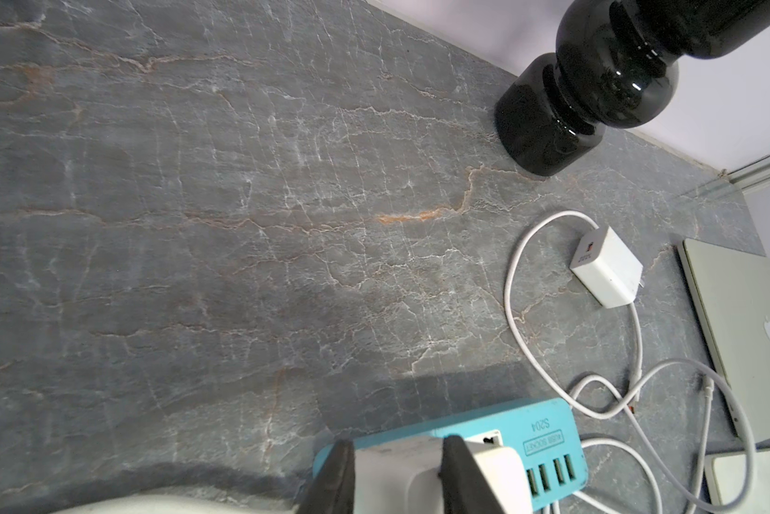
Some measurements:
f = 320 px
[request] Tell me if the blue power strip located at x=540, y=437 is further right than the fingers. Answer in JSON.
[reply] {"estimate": true}
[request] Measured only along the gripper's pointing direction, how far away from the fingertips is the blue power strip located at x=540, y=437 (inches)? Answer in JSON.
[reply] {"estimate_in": 2.6}
